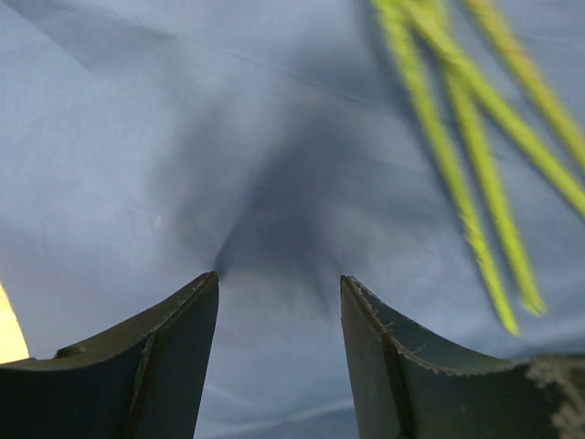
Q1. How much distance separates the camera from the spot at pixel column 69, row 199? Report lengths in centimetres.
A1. About 17 centimetres.

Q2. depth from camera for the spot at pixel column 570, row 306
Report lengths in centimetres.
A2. About 16 centimetres.

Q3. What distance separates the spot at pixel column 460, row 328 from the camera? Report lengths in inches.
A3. About 7 inches.

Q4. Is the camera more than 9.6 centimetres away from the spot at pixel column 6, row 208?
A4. Yes.

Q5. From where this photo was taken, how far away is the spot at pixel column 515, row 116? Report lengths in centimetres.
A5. About 12 centimetres.

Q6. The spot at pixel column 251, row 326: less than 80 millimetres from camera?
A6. No.

